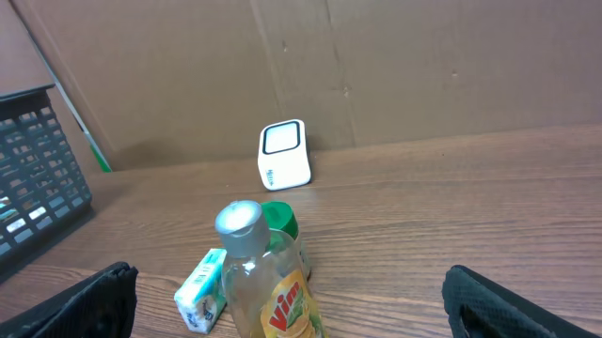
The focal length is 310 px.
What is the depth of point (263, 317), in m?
0.199
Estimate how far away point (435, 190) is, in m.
0.433
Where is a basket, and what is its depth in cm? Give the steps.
Position in the image: (44, 191)
Edge pixels: (45, 85), (45, 243)
Span in the image = 243 - 85 = 158 px
Actual span ≈ 30.5 cm
Depth = focal length × actual span / span in the image = 310 × 30.5 / 158 = 59.8 cm
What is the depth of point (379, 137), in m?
0.618
